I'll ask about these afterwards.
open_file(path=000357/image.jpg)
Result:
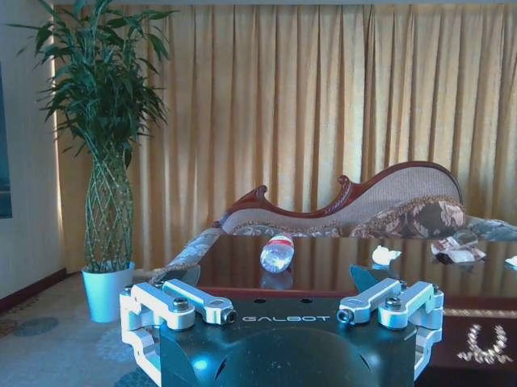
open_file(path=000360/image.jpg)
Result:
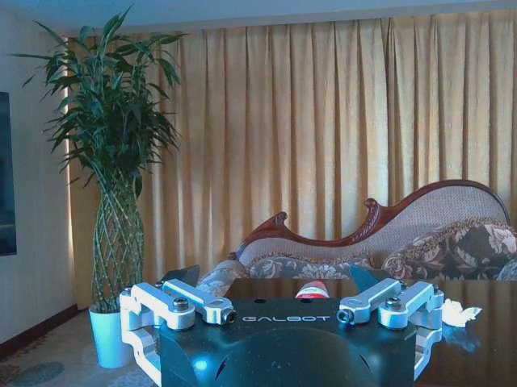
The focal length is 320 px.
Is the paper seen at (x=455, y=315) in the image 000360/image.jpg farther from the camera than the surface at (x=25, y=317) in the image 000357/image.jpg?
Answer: Nope
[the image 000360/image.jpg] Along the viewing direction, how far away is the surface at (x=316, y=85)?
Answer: 253 cm
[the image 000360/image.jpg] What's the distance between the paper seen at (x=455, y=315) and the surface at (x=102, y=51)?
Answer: 212 cm
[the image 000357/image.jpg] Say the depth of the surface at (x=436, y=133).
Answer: 269 cm
